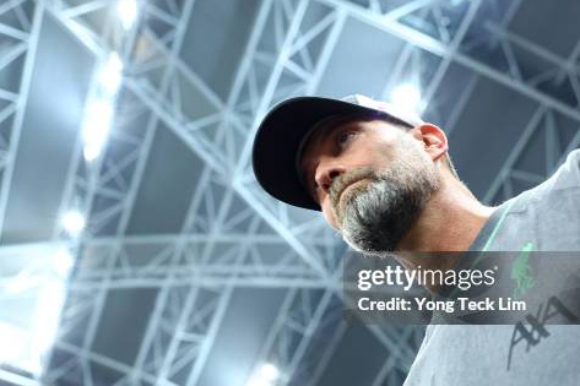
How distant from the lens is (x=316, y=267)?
12.4m

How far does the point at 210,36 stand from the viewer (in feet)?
39.0

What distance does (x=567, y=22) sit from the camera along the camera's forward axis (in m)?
10.9

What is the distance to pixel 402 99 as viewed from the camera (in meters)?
11.6

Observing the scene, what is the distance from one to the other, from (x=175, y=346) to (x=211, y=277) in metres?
2.15

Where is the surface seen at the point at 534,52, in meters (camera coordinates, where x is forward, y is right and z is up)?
(10.96, 3.11, 1.79)

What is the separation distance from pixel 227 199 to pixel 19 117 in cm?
341

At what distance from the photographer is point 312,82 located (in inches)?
457

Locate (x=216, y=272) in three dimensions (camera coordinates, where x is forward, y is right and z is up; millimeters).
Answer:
(12882, -1111, -1204)

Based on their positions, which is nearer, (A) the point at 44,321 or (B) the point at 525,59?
(B) the point at 525,59

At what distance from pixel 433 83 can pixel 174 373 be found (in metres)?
6.91

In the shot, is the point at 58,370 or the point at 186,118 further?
the point at 58,370

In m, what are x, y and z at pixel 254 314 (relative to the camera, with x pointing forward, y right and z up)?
(14.15, -0.59, -2.01)

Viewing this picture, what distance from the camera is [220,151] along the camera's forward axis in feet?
38.7

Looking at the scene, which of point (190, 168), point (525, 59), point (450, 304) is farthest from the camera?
point (190, 168)

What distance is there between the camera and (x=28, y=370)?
14.5m

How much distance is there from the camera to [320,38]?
11.6 m

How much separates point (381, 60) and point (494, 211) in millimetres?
10026

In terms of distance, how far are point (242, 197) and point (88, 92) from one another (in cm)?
273

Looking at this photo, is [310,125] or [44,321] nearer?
[310,125]

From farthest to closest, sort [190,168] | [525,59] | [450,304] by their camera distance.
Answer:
[190,168], [525,59], [450,304]

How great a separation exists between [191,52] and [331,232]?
10.6 feet

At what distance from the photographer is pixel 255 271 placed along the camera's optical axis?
41.8 ft
